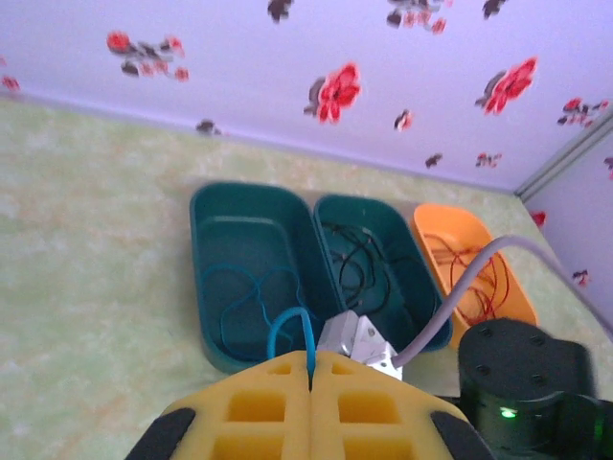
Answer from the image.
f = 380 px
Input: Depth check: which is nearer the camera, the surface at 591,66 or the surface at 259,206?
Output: surface at 259,206
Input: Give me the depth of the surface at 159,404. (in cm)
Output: 37.0
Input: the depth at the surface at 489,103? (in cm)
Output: 72.8
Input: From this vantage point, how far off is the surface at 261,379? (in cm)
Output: 7.4
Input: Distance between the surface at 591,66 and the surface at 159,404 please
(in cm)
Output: 89.3
